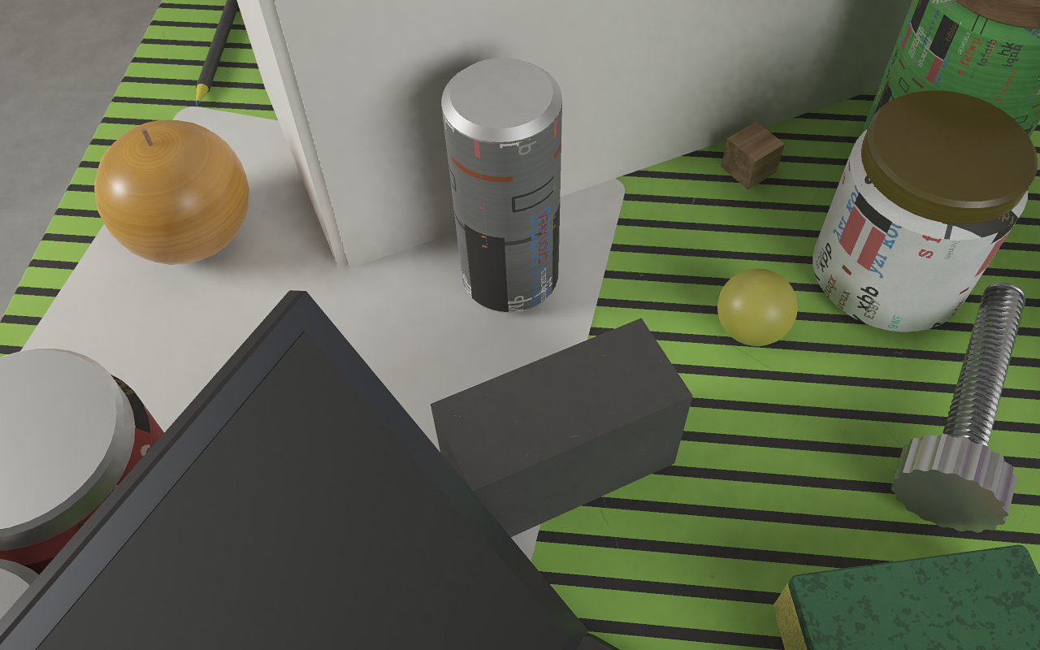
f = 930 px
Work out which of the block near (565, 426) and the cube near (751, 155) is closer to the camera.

The block

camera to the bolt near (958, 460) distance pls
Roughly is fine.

40 cm

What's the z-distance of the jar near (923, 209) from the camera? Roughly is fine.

42 cm

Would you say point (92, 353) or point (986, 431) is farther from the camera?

Point (92, 353)

